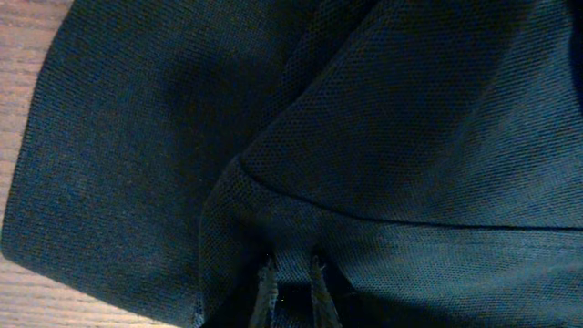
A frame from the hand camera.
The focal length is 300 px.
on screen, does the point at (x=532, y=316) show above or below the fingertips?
below
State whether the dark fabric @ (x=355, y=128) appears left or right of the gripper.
right
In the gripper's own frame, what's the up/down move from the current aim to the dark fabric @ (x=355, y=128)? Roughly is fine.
up: 43mm
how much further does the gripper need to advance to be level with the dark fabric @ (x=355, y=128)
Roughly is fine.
around 14mm
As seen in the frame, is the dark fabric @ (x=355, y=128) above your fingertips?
yes
